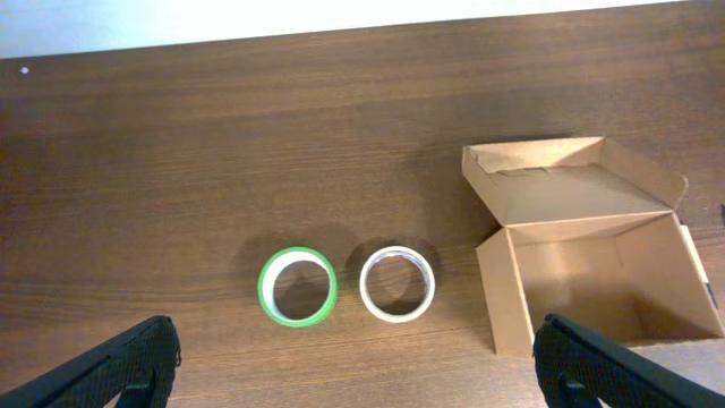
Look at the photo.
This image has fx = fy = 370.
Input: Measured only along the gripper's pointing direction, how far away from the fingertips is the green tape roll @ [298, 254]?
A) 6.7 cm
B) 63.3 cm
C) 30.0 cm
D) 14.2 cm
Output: C
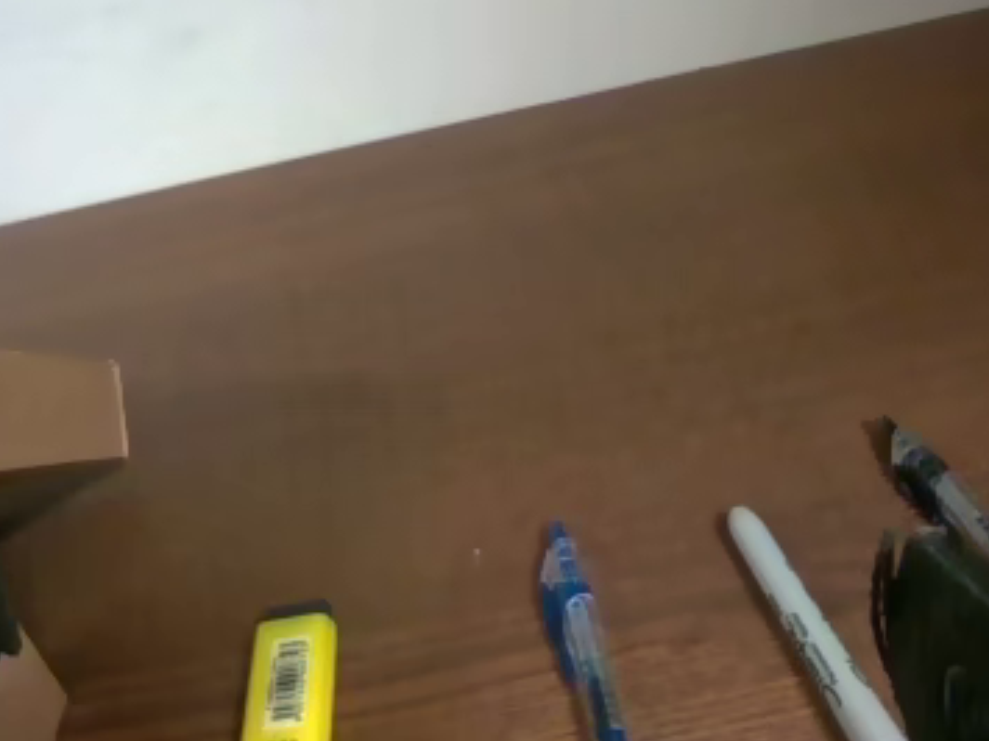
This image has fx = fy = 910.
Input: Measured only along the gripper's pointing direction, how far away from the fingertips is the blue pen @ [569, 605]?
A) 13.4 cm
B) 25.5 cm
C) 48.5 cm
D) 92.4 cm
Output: A
